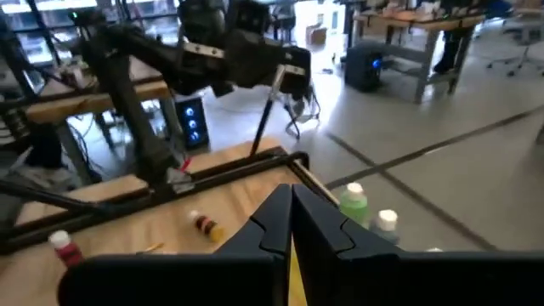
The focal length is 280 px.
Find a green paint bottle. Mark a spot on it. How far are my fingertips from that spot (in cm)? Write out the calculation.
Where the fingertips would meet: pixel (297, 197), depth ≈ 10.9 cm
Green paint bottle: pixel (354, 203), depth ≈ 49.8 cm
Forward = object depth - fingertip depth = 49.8 - 10.9 = 38.9 cm
Right of the fingertips ≈ 13.9 cm
Down from the fingertips ≈ 7.8 cm
Total distance = √(forward² + right² + down²) = √(38.9² + 13.9² + 7.8²) = 42.0 cm
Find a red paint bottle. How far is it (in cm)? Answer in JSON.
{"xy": [69, 253], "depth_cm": 53.6}
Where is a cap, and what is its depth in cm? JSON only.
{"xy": [386, 222], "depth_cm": 43.3}
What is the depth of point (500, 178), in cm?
196.6
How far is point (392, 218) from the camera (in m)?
0.431
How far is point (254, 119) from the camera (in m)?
2.972
